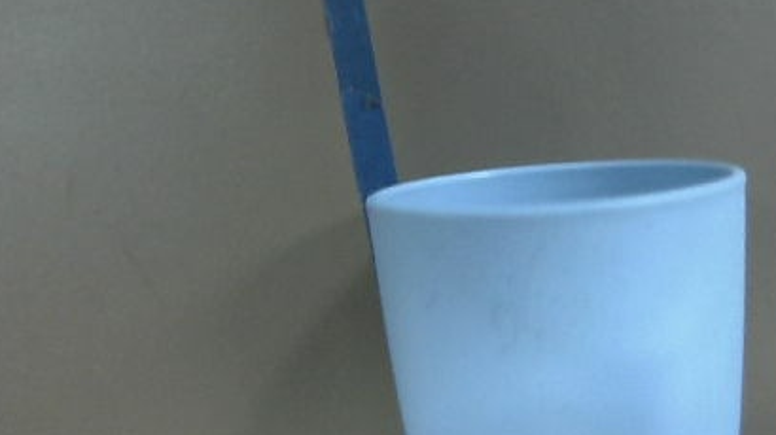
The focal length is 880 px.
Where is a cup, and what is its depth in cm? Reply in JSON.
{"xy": [566, 297], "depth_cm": 15.2}
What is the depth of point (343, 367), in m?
0.215
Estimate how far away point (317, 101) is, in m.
0.212
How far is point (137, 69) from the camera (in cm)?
20.6
